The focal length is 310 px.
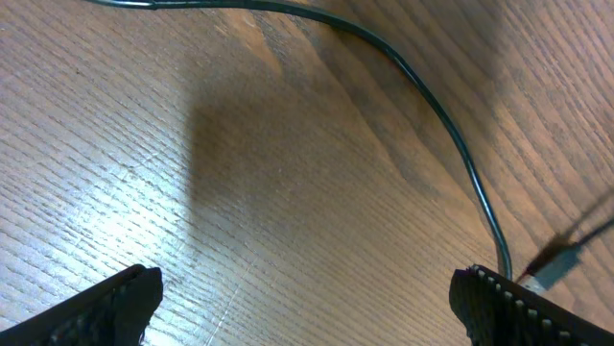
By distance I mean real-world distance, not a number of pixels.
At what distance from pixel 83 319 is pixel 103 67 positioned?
10.5 cm

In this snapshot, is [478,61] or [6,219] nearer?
[6,219]

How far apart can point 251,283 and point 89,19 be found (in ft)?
0.447

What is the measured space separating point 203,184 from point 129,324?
7.2cm

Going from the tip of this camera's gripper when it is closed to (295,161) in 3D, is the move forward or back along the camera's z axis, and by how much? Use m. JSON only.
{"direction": "forward", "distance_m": 0.057}

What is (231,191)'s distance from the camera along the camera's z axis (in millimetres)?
148

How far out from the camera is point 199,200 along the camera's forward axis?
14.6 centimetres

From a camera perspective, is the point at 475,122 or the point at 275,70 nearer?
the point at 275,70

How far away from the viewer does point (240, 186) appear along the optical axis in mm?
149

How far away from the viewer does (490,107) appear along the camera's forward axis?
0.169 metres

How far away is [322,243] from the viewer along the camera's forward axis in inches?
6.42

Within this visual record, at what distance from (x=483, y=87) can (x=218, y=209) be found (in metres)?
0.152

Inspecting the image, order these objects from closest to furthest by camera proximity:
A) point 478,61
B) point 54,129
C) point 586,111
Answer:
1. point 54,129
2. point 478,61
3. point 586,111

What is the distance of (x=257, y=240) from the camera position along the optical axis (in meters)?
0.155

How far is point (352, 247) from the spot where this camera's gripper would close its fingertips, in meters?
0.076

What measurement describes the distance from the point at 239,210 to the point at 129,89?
71 millimetres

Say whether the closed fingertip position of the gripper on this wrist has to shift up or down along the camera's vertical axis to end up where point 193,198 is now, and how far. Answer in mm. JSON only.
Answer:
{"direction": "up", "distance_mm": 22}

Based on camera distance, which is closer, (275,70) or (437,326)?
(275,70)

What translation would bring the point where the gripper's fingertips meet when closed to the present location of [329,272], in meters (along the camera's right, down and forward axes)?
(0.012, 0.019, 0.072)

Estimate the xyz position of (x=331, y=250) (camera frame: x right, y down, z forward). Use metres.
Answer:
(0.012, 0.040, 0.165)

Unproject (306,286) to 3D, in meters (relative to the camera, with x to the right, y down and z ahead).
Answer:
(-0.002, 0.060, 0.166)

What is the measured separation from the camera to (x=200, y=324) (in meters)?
0.157

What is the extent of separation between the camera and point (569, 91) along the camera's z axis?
0.585ft

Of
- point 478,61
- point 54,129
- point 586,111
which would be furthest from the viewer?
point 586,111

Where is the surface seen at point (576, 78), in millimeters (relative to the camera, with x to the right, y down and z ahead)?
(154, -55, 178)

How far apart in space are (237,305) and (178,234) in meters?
0.048

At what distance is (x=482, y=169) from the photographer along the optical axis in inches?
6.90
